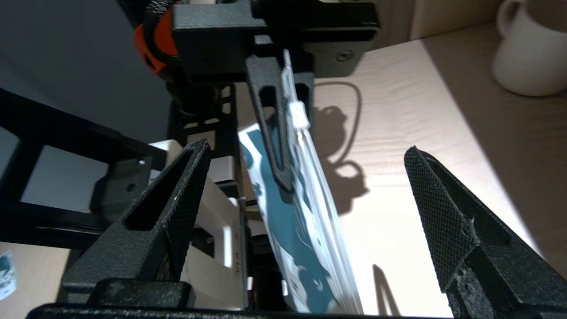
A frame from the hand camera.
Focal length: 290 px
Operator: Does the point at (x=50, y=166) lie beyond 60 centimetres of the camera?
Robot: no
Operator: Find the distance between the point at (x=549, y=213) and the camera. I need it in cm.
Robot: 29.4 centimetres
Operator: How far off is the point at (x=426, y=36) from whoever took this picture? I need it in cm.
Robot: 45.7 centimetres
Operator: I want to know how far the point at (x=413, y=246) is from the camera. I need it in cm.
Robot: 30.7 centimetres
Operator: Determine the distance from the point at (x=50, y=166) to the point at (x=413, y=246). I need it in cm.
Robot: 35.0 centimetres
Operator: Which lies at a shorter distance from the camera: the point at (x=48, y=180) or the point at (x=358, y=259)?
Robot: the point at (x=48, y=180)
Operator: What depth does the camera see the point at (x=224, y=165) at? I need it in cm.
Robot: 52.6 centimetres
